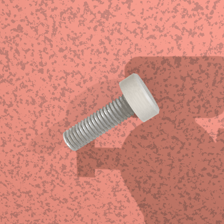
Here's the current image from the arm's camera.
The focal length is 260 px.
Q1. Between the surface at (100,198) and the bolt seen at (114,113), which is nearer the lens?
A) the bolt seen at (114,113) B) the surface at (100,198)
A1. A) the bolt seen at (114,113)

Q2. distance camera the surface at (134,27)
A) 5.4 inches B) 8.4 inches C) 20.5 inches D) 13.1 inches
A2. B) 8.4 inches

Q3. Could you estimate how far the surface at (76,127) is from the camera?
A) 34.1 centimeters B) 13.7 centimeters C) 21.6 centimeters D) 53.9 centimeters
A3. C) 21.6 centimeters

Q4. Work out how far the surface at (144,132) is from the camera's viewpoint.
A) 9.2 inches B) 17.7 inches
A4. A) 9.2 inches

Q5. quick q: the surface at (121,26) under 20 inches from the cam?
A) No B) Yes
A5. B) Yes

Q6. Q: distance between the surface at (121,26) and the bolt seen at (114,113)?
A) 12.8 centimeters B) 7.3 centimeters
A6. B) 7.3 centimeters

